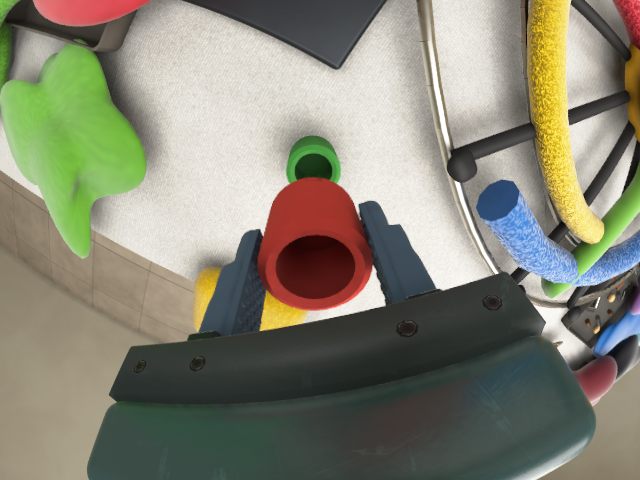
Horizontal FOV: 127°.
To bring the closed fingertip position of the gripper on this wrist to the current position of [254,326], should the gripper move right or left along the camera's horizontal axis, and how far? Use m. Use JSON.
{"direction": "left", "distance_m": 0.022}

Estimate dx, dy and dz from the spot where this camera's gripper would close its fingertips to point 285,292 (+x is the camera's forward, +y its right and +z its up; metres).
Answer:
(-0.019, -0.012, -0.029)

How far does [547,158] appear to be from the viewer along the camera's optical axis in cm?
24.0

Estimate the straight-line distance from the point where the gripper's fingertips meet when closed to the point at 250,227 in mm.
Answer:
213

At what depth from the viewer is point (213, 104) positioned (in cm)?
27.1

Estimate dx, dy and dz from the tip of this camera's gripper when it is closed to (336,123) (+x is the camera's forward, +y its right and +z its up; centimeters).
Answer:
(13.7, 2.1, 12.0)

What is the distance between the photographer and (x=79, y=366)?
1.087 meters

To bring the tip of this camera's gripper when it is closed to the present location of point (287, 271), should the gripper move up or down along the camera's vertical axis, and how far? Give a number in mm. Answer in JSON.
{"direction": "down", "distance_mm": 20}

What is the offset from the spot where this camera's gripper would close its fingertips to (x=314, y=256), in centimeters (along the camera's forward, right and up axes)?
(1.6, 0.1, -1.4)

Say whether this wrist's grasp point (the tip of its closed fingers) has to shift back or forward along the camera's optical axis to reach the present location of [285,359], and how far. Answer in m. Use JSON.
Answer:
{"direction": "back", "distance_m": 0.094}

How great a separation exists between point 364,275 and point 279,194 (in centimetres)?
6.6

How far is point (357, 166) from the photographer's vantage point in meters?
0.315

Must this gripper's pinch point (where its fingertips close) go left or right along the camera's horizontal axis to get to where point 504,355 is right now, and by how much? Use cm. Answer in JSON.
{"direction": "right", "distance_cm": 3.9}

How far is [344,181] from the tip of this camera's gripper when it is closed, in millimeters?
185

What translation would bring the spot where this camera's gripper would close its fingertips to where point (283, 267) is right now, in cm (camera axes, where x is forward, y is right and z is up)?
(-0.9, -1.4, -1.8)

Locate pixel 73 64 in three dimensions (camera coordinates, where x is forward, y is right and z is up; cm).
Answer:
(18.2, -26.0, 18.5)

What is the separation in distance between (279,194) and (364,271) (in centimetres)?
6.5

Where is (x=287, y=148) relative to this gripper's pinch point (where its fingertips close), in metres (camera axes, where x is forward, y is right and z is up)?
(0.149, -0.032, 0.095)

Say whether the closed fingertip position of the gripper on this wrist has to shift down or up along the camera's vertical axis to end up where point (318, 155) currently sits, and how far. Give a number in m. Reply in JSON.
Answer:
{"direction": "up", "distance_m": 0.086}

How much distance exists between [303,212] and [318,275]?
4.6 cm
